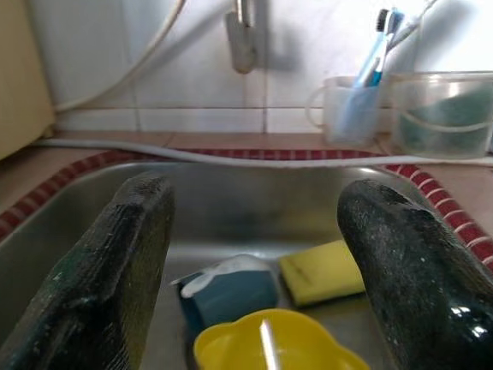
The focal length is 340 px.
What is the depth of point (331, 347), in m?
0.286
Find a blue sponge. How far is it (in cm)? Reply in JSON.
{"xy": [227, 288], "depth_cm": 34.0}
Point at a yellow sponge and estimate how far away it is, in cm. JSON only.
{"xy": [322, 272], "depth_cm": 40.4}
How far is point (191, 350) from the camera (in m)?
0.339
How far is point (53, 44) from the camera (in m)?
0.469
